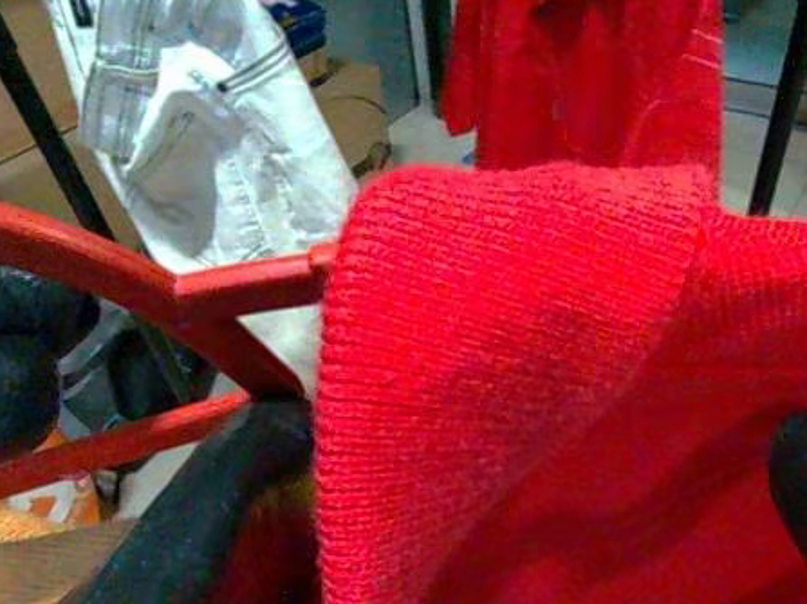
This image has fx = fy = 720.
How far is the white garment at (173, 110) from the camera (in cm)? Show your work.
Physical span: about 18.3 cm
Edges: (95, 148), (292, 54)
Span in the image = sqrt((292 - 95)^2 + (148 - 54)^2) = 218 px
Depth = focal length * physical span / span in the image = 720 * 18.3 / 218 = 60.4 cm
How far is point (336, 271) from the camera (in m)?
0.065
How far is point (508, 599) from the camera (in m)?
0.116
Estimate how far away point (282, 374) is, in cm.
9.5
